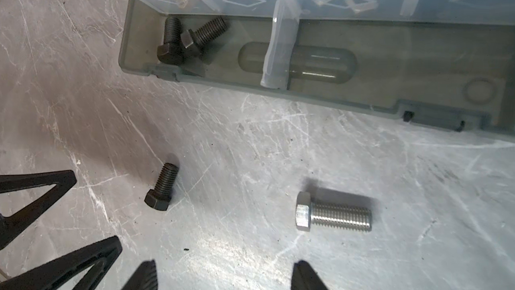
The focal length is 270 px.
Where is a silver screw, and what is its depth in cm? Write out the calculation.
Position in the image: (351, 217)
Endpoints: (295, 211), (370, 211)
Size in pixels = 370 - 295 = 75 px
True size ≈ 5.0 cm
Distance = focal length × true size / size in pixels = 270 × 5.0 / 75 = 18.0 cm
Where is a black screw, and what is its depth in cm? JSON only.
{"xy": [158, 195], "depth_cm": 26.4}
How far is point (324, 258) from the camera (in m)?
0.21
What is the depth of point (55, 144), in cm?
37.4
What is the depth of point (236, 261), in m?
0.24
